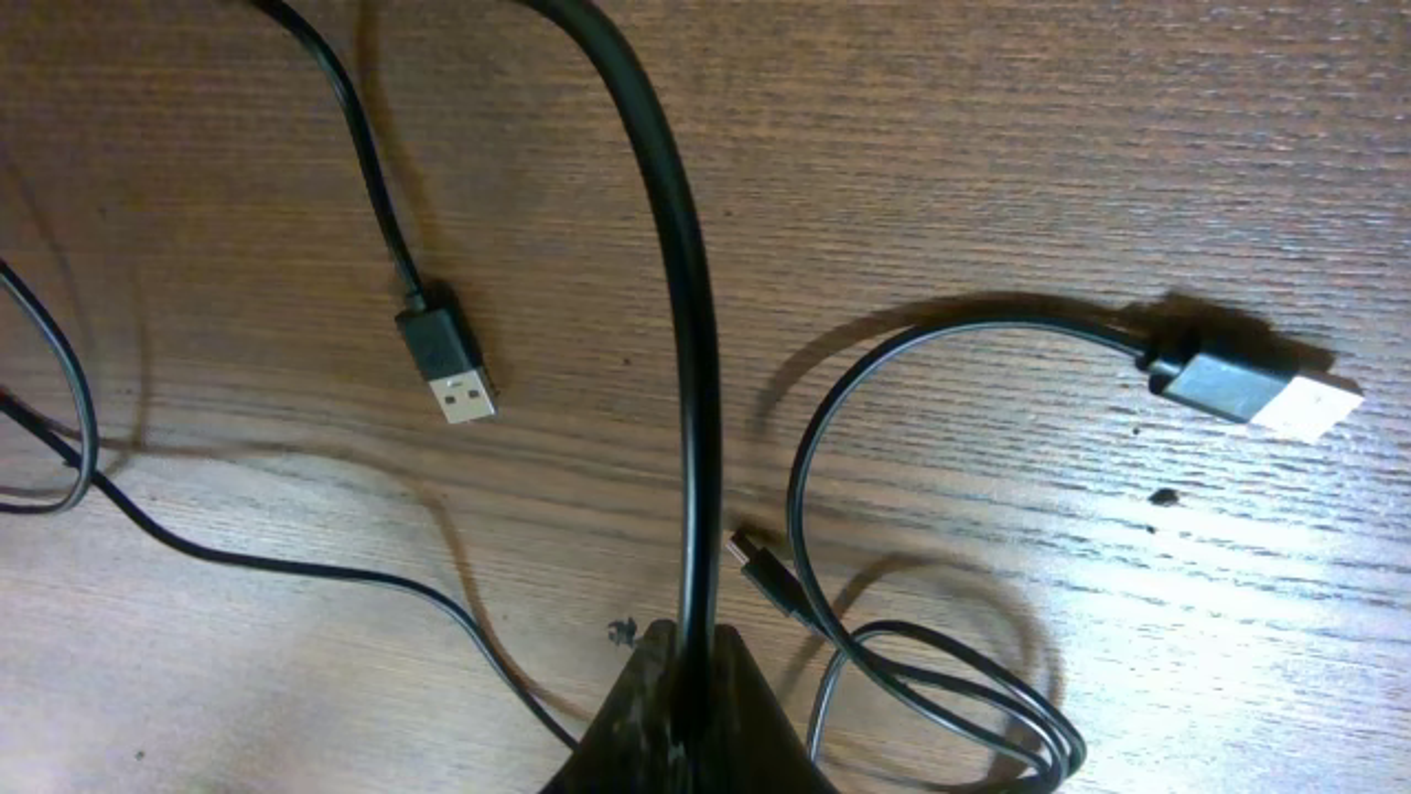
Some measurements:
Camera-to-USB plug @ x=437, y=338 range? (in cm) 16 centimeters
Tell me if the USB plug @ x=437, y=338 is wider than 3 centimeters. no
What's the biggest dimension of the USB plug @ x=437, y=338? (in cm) 3 centimeters
